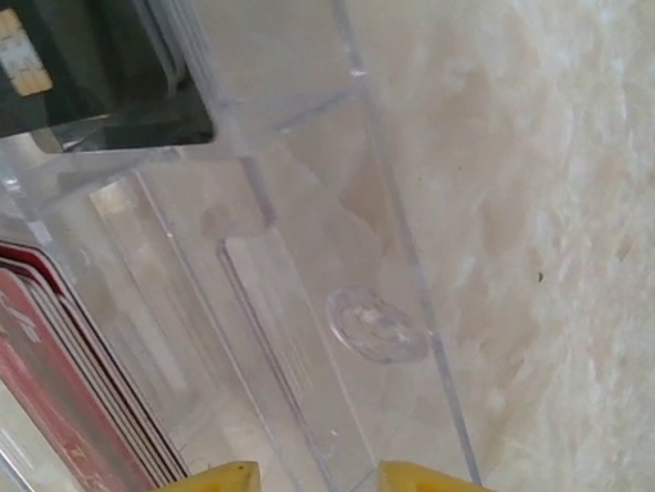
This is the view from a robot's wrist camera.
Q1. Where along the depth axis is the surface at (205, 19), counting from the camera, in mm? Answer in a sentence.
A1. I'd estimate 175 mm.

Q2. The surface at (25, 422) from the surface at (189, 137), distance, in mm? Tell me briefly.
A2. Looks like 123 mm.

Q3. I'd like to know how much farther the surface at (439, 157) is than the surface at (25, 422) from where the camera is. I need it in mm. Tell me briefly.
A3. About 84 mm.

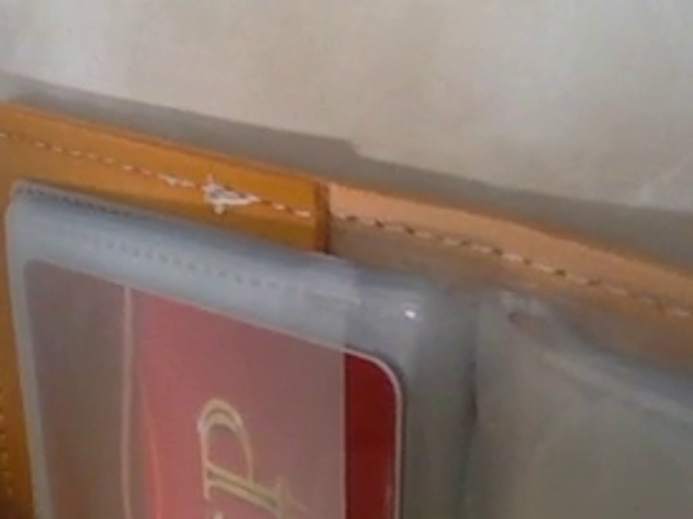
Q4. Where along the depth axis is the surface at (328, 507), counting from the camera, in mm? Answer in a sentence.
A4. I'd estimate 87 mm.

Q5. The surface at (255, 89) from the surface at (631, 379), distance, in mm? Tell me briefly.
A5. Looks like 47 mm.

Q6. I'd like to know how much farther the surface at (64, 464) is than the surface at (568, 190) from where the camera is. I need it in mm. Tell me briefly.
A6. About 37 mm.

